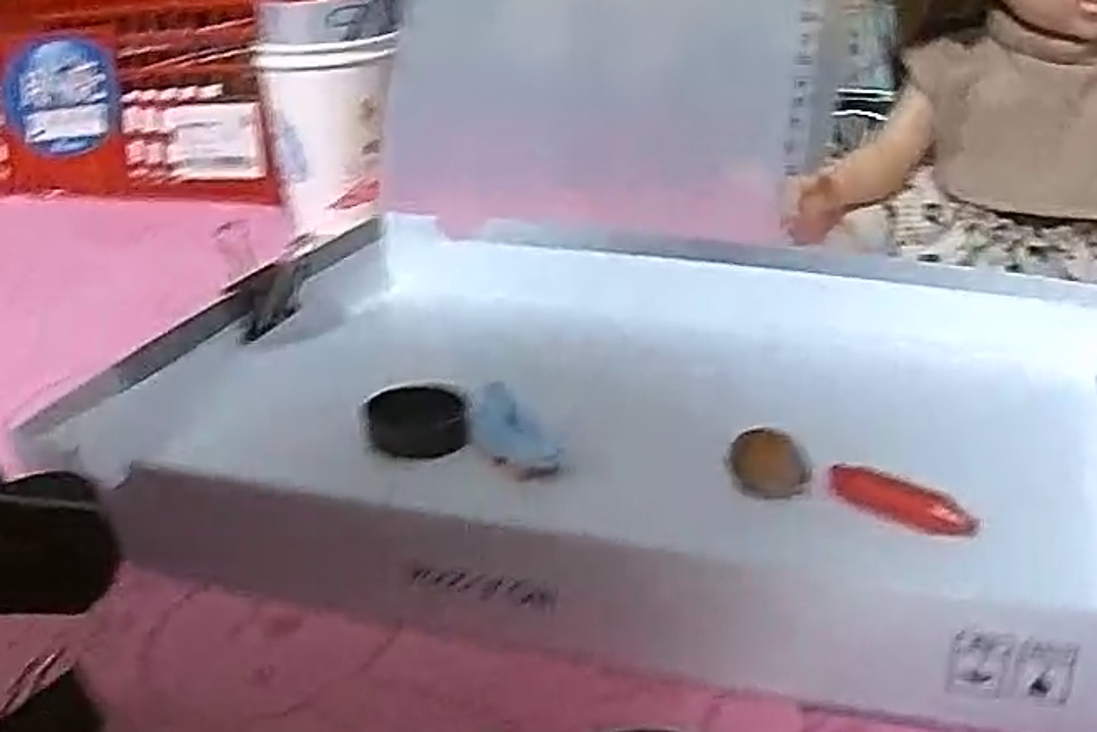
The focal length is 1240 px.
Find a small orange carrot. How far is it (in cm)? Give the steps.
Position in the image: (901, 501)
Opposite edges: (824, 476), (977, 527)
Span in pixels = sqrt((977 - 824)^2 + (527 - 476)^2) = 161 px
Real span ≈ 4.7 cm
Distance from the camera = focal length * real span / span in pixels = 1240 * 4.7 / 161 = 36.2 cm
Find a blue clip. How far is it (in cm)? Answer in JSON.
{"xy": [516, 426], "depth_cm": 37.0}
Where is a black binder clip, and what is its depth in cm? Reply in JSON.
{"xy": [34, 726], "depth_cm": 24.6}
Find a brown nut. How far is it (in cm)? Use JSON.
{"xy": [768, 463], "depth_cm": 35.0}
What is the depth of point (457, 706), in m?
0.272
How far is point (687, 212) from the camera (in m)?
0.554
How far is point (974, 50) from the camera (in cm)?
50.0
